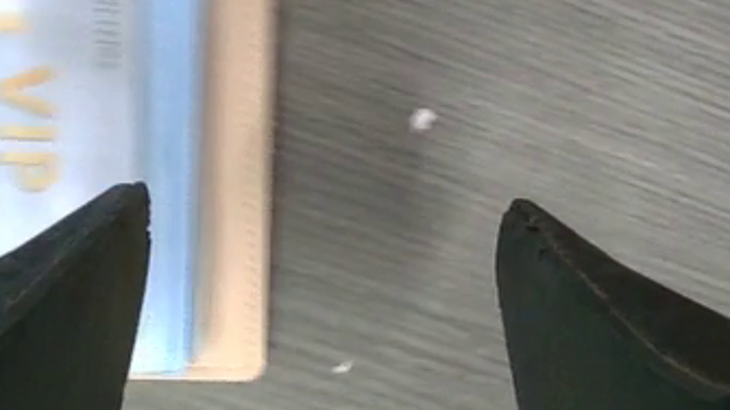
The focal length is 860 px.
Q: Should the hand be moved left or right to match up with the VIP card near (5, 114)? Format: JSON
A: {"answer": "left"}
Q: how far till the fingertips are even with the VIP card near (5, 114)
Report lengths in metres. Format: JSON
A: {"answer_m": 0.033}
